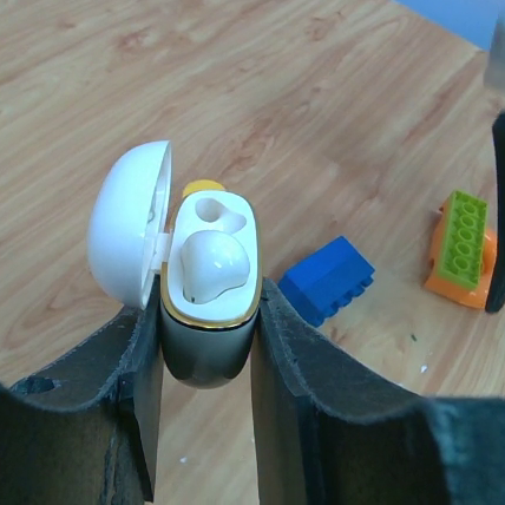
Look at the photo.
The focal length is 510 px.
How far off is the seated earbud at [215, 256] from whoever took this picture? around 0.108 m
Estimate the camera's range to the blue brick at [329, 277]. around 0.382 m
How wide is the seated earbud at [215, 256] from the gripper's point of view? around 0.015 m
